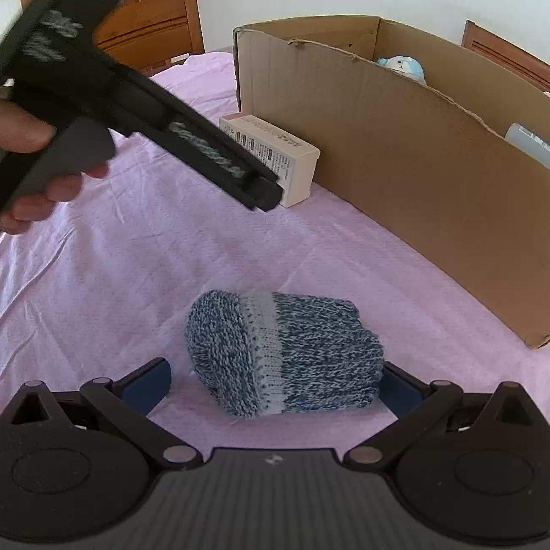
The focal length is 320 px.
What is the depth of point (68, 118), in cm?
9.6
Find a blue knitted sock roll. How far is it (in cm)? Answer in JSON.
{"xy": [264, 352], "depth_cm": 11.3}
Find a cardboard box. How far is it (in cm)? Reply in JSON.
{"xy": [287, 155], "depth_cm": 19.0}
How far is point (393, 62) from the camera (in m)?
0.256
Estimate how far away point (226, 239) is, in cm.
19.7
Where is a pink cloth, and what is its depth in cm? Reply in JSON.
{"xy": [85, 296], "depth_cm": 17.4}
